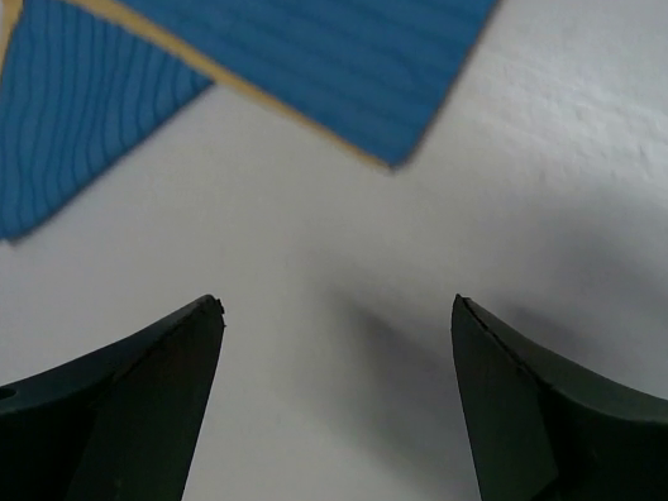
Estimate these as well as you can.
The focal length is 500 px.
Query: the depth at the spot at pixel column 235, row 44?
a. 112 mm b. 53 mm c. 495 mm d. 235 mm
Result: d
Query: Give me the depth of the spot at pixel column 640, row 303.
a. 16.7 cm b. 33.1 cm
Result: a
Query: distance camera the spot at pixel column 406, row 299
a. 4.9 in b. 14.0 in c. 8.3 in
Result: c
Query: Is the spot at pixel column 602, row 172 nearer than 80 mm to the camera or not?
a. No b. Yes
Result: a
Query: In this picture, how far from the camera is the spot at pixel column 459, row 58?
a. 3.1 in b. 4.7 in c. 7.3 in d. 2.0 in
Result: c
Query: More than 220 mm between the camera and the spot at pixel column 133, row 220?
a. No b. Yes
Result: b
